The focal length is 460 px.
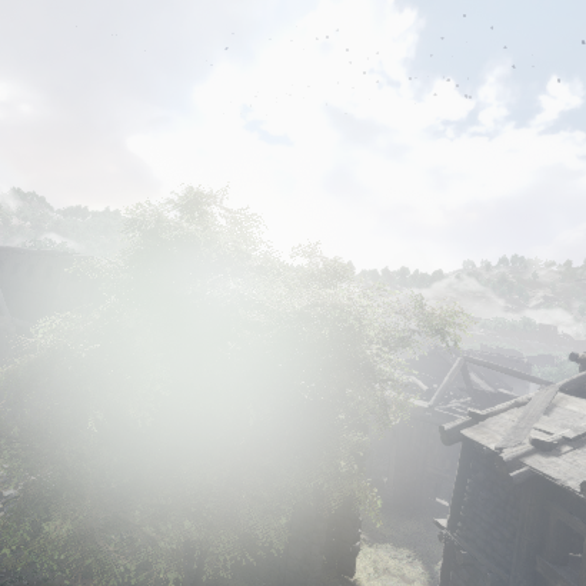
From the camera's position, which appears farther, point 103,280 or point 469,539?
point 103,280

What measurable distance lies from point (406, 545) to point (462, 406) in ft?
36.1

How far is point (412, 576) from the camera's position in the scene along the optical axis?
2036 cm

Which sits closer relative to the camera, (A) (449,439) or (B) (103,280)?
(A) (449,439)

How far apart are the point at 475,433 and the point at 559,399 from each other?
8.53 ft

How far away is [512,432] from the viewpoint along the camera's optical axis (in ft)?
41.4

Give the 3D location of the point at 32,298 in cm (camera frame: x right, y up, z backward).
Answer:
(-1837, -31, -3027)

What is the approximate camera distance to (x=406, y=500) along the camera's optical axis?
28348 millimetres

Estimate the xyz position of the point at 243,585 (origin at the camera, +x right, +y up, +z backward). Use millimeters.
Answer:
(-1738, -9294, -15671)

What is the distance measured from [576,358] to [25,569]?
18879mm

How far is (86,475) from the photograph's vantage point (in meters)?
8.37

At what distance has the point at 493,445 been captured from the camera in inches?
492

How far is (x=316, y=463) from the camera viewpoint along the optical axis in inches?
384

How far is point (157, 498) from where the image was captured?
8.26m

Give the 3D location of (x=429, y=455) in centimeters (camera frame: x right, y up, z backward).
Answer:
(742, -895, -2801)

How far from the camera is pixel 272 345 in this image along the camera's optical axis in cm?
877

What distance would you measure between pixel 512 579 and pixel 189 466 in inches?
317

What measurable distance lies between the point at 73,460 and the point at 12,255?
97.9 ft

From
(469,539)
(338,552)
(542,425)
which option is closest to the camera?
(542,425)

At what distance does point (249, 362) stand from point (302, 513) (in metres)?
8.63

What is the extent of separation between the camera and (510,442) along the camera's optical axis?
12.2m

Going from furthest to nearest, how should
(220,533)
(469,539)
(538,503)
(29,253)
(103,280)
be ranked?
(103,280) → (29,253) → (469,539) → (538,503) → (220,533)

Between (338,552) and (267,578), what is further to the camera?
(338,552)
